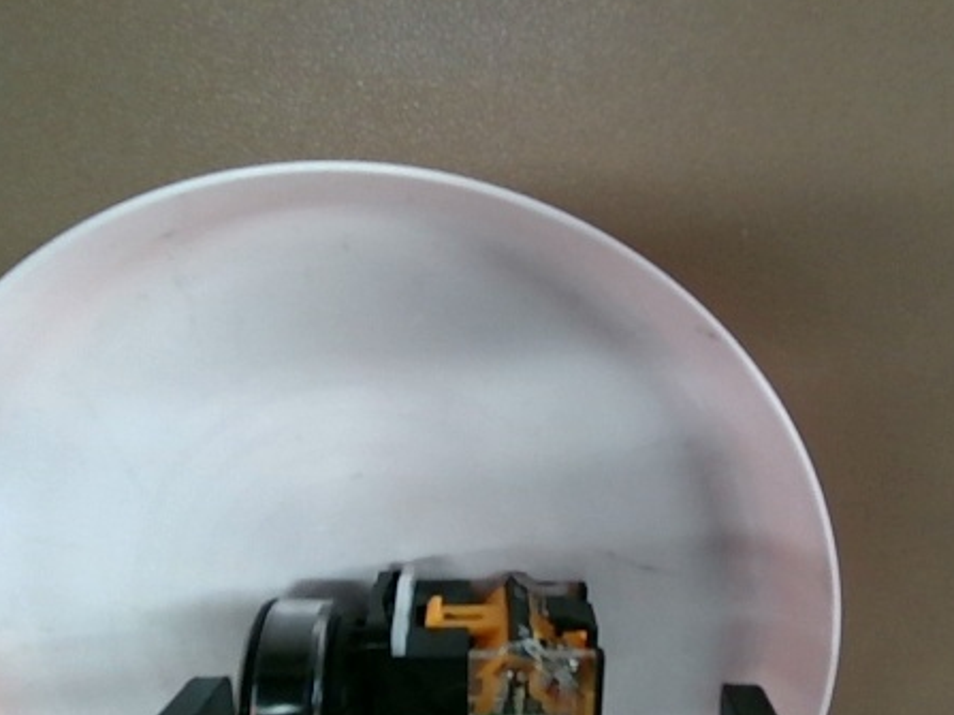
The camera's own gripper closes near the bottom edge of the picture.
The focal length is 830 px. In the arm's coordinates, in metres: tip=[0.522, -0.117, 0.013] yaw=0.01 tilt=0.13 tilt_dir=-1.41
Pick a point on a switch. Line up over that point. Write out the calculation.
Switch: pixel (423, 690)
Spot straight below the gripper: (484, 703)
Gap right in the image ~ -0.010 m
Gap up in the image ~ 0.011 m
Image right, in the arm's axes = (cos(yaw), sin(yaw)) = (cos(0.01), sin(0.01)) = (1.000, 0.010)
Image up, in the arm's axes = (-sin(yaw), cos(yaw)) = (-0.010, 1.000)
Move = gap right * image right + gap up * image up = -0.010 * (1.000, 0.010) + 0.011 * (-0.010, 1.000) = (-0.010, 0.011) m
Target = tip + move = (0.522, -0.117) + (-0.010, 0.011) = (0.512, -0.106) m
Length of the move = sqrt((-0.010)**2 + 0.011**2) = 0.015 m
Lined up already (within 0.02 m)? 0.015 < 0.02, so yes
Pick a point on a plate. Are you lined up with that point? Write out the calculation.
Plate: pixel (278, 376)
Spot straight below the gripper: (484, 703)
Gap right in the image ~ -0.039 m
Gap up in the image ~ 0.063 m
Image right, in the arm's axes = (cos(yaw), sin(yaw)) = (cos(0.01), sin(0.01)) = (1.000, 0.010)
Image up, in the arm's axes = (-sin(yaw), cos(yaw)) = (-0.010, 1.000)
Move = gap right * image right + gap up * image up = -0.039 * (1.000, 0.010) + 0.063 * (-0.010, 1.000) = (-0.040, 0.063) m
Target = tip + move = (0.522, -0.117) + (-0.040, 0.063) = (0.482, -0.054) m
Length of the move = sqrt((-0.040)**2 + 0.063**2) = 0.075 m
Lined up (within 0.02 m)? 0.075 >= 0.02, so no
